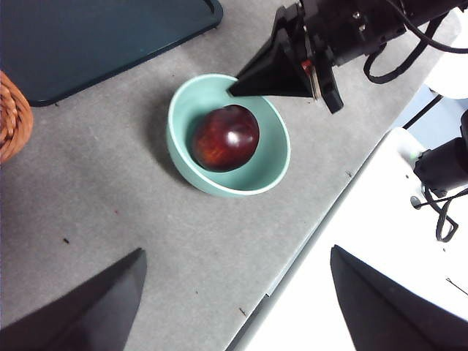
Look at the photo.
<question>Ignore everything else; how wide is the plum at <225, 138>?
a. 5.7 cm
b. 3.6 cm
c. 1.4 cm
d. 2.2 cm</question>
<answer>a. 5.7 cm</answer>
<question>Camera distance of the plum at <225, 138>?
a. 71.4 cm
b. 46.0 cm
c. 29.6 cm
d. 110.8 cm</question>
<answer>c. 29.6 cm</answer>
